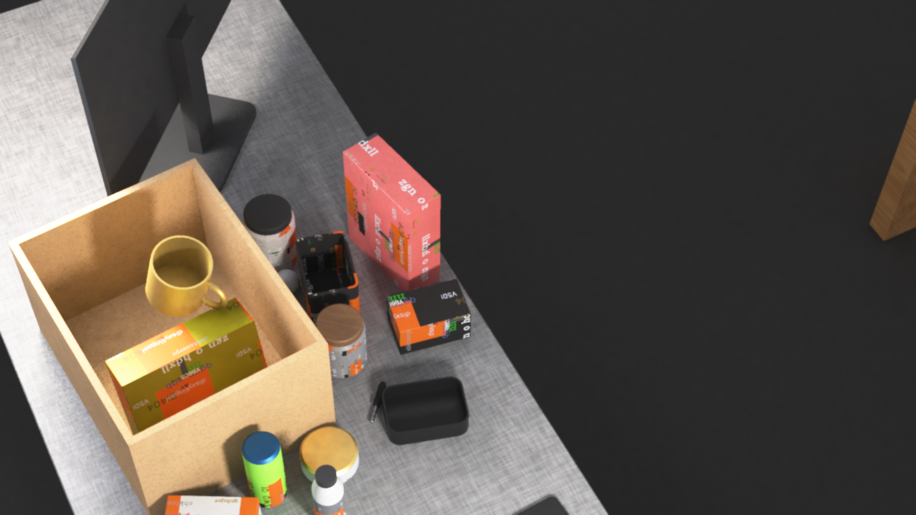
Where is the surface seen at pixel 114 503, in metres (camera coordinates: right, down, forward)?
(-0.494, 0.354, 2.172)

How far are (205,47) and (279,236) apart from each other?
40.3 cm

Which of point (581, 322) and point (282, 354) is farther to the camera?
point (581, 322)

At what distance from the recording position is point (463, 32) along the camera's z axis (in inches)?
159.68

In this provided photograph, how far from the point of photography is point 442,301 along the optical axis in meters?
2.320

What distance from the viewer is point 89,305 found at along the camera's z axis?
236.5cm

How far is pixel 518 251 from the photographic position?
361.0 cm

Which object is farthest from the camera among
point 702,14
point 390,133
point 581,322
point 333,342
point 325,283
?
point 702,14

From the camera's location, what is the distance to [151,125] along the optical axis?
237.1 cm

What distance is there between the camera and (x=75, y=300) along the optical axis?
2339 millimetres

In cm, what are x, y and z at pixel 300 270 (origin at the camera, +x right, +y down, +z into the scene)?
(-24.5, 1.9, 235.1)

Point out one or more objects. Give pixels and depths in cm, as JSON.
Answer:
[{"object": "mug", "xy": [181, 277], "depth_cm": 222.1}, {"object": "box", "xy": [186, 365], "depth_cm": 213.9}]

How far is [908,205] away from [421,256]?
1659mm

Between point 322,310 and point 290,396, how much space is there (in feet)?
0.611

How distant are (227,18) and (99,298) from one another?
661 mm

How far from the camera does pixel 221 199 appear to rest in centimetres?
223.2

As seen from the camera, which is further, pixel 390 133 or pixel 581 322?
pixel 390 133

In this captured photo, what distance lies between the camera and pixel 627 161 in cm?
378.7
